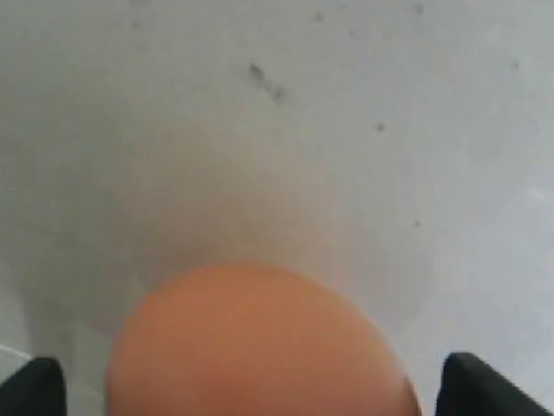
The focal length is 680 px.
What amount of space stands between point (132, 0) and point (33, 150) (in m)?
0.028

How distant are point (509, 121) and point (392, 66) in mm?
22

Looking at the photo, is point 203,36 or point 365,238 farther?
point 365,238

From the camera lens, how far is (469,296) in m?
0.129

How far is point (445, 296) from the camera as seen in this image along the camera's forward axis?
0.420 ft

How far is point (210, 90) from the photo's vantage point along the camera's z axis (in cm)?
9.8

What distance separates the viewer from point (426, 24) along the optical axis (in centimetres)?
9.6

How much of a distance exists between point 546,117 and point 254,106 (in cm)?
4.6

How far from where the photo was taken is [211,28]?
3.66 inches

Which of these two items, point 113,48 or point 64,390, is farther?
point 64,390

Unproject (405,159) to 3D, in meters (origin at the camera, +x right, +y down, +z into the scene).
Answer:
(0.020, -0.008, 0.108)

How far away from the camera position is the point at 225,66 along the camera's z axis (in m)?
0.096

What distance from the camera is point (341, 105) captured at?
0.101 meters

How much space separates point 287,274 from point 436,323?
0.110 feet

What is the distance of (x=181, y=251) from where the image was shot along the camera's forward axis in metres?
0.114

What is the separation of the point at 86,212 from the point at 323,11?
0.157 feet

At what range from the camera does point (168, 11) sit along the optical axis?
91 mm

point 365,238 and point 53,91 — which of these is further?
point 365,238

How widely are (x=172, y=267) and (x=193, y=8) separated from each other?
0.045 m

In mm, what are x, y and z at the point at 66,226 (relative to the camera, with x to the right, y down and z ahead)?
(-34, 3, 109)

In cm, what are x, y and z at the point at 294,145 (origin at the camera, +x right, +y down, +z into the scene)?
(0.3, -1.0, 10.4)
